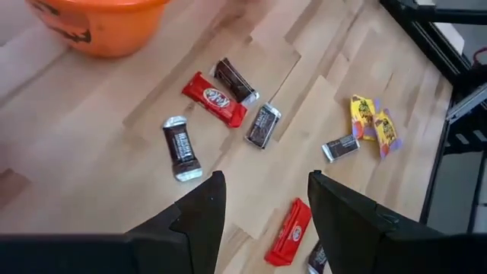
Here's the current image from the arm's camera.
Q: where's the yellow packet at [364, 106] relative to the fingertips? xyz in cm, axes x right, y up, z backward
A: (20.0, 7.8, -32.6)
